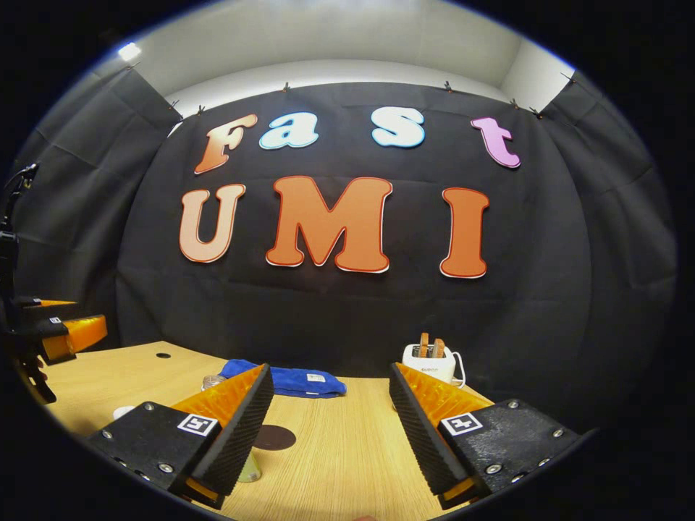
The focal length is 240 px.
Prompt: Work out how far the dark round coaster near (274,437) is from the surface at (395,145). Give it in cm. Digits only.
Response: 93

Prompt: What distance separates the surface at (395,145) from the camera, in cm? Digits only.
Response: 67

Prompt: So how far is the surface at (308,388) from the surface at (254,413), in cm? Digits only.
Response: 51

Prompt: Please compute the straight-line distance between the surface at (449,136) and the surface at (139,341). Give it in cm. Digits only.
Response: 143

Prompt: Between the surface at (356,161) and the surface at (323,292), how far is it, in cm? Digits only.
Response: 46

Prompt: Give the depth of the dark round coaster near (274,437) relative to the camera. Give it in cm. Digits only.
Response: 30

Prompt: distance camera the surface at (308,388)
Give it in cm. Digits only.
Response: 51

